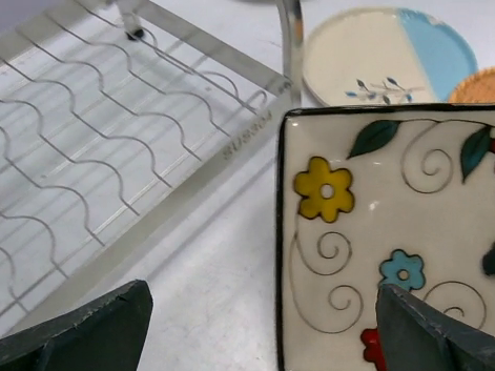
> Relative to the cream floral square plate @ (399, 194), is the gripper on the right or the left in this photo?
left
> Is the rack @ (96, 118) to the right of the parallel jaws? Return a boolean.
False
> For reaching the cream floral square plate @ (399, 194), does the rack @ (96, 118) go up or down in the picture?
down
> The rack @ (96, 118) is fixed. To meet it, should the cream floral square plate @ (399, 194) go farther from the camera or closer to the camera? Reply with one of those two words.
farther
